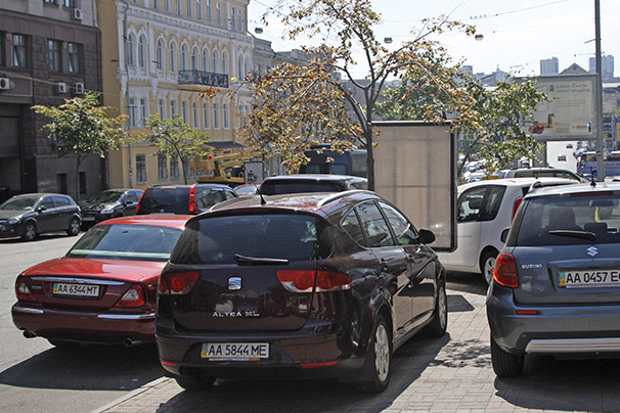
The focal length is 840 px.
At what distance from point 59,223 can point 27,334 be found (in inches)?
820

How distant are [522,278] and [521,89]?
2440cm

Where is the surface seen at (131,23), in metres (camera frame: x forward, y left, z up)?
(50.85, 10.68, 11.00)

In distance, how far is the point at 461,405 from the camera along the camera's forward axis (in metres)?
6.12

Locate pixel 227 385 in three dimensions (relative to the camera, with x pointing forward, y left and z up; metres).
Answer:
(7.10, 0.68, -1.50)

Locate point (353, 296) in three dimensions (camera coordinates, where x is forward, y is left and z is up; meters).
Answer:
(6.25, -0.32, -0.67)

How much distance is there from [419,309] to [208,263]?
8.25 feet

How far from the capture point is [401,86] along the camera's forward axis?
18013 millimetres

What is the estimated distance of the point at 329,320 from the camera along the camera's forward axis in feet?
19.9

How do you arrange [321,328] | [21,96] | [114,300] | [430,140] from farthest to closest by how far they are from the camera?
[21,96] > [430,140] > [114,300] > [321,328]

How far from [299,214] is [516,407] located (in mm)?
2111

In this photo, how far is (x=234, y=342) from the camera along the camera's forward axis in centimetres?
616

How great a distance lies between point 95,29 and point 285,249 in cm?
4282

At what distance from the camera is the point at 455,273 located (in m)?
15.0

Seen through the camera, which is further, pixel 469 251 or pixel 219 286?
pixel 469 251

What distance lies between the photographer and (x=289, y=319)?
6.09m

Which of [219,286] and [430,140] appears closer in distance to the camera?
[219,286]

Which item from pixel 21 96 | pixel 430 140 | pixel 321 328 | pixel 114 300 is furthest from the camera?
pixel 21 96

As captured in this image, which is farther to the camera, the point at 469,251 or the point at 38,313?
the point at 469,251

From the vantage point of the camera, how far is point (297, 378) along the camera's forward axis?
20.1 feet

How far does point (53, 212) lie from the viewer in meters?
28.1

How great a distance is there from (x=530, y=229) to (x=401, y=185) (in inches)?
274

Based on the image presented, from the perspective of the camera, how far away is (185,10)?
57160 mm
